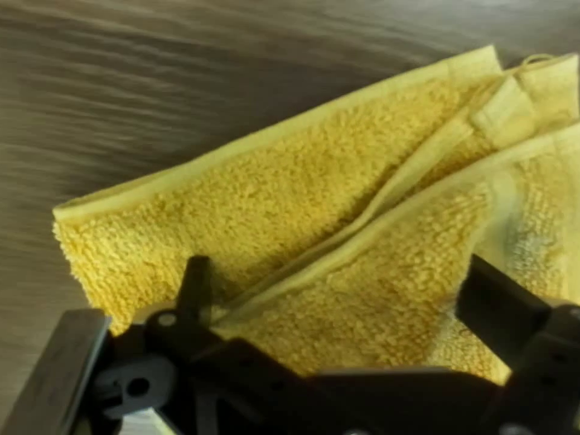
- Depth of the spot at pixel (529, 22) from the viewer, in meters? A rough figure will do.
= 0.14
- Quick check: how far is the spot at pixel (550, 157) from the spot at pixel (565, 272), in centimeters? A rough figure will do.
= 4
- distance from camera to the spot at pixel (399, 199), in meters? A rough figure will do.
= 0.14
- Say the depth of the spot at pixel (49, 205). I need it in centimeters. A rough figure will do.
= 15
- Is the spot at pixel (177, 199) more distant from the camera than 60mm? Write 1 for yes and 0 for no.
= 1
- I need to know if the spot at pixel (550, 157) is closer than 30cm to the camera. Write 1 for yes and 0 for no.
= 1
